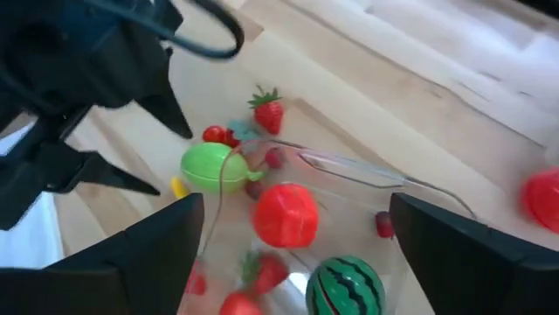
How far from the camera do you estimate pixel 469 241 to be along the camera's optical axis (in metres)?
0.070

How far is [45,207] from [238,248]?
25.0 centimetres

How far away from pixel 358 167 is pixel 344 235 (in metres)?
0.069

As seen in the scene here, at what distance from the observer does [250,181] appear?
0.289 meters

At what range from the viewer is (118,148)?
35.2 centimetres

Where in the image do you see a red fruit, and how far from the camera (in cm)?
(284,214), 23.5 cm

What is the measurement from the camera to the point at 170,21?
0.694 ft

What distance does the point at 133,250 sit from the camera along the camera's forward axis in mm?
63

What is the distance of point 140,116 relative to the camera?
35.8 centimetres

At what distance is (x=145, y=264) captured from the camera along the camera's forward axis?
6.6 cm

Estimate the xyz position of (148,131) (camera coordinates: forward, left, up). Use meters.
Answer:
(0.349, 0.160, 0.031)

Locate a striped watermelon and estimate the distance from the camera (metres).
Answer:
(343, 282), 0.210 metres

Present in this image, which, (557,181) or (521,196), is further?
(521,196)

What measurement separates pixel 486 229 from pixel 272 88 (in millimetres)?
284

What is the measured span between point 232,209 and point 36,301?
0.267m

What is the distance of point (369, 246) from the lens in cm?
26.9

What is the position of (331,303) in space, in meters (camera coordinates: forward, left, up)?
(0.207, -0.039, -0.107)

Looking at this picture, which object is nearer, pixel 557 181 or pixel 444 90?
pixel 557 181

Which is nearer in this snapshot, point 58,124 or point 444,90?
point 58,124
